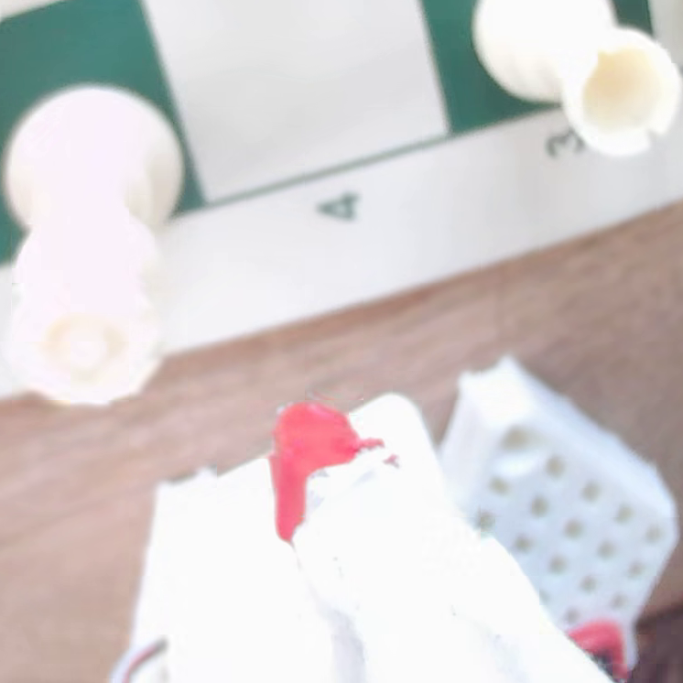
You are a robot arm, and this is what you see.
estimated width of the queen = 1.7 centimeters
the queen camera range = 12.7 centimeters
